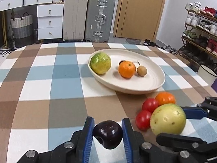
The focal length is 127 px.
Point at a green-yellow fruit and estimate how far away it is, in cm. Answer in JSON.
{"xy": [100, 63], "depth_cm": 26.7}
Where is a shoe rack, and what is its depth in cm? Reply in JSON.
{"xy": [206, 28], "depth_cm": 104.4}
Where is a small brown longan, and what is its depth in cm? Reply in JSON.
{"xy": [141, 71], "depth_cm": 31.2}
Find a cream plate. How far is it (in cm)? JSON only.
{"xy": [150, 82], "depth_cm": 31.0}
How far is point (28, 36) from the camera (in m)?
1.397
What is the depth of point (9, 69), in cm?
26.9
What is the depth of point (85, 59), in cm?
35.9
